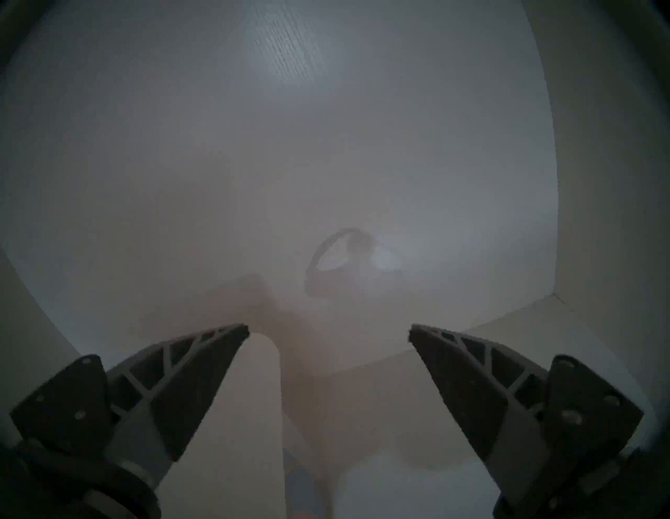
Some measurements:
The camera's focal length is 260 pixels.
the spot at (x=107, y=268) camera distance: 0.363 meters.
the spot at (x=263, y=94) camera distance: 0.273 meters.
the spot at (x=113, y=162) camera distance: 0.291 meters.
